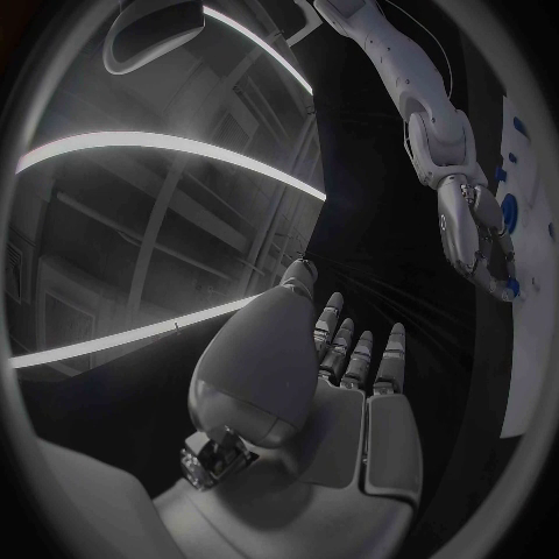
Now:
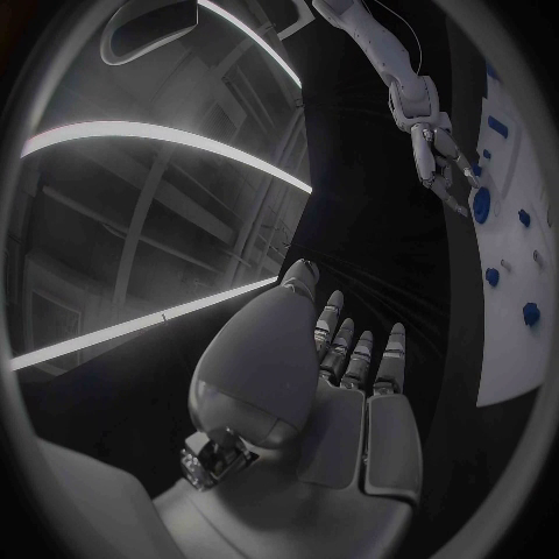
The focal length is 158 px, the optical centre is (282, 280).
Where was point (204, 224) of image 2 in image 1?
[218, 232]
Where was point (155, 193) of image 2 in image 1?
[169, 202]
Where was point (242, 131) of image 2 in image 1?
[255, 140]
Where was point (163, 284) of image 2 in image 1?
[177, 291]
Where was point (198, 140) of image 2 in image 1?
[211, 149]
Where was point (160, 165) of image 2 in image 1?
[174, 175]
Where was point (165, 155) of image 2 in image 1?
[179, 164]
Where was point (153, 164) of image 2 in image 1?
[167, 174]
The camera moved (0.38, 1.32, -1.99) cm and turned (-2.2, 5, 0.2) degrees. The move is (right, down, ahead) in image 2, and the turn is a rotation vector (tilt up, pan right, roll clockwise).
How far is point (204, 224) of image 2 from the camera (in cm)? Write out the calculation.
In image 1: (218, 232)
Lens distortion: too large to triangulate
Depth: about 220.0 cm
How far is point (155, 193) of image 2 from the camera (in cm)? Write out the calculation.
In image 1: (169, 202)
Lens distortion: too large to triangulate
Depth: about 159.2 cm
